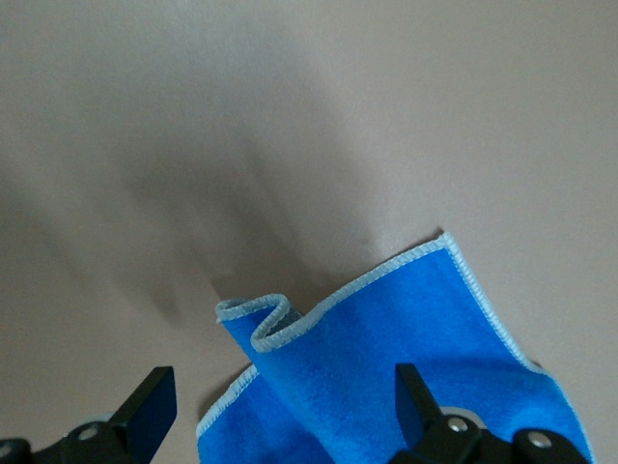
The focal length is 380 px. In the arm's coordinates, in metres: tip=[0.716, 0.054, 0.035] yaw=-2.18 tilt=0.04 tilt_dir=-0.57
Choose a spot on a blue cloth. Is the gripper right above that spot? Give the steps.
Blue cloth: pixel (314, 398)
Spot straight below the gripper: (287, 364)
Offset right in the image ≈ 0.013 m
Offset up in the image ≈ -0.017 m
Image right, in the arm's axes = (cos(yaw), sin(yaw)) = (cos(-2.18), sin(-2.18)) = (-0.572, -0.820)
Image up, in the arm's axes = (-sin(yaw), cos(yaw)) = (0.820, -0.572)
Move = offset right · image right + offset up · image up = 0.013 · (-0.572, -0.820) + (-0.017) · (0.820, -0.572) = (-0.021, -0.001) m
Target = tip + move = (0.716, 0.054) + (-0.021, -0.001) = (0.695, 0.053) m
Length of the move = √((-0.021)² + (-0.001)²) = 0.021 m
Lined up (within 0.02 m)? 0.021 ≥ 0.02, so no
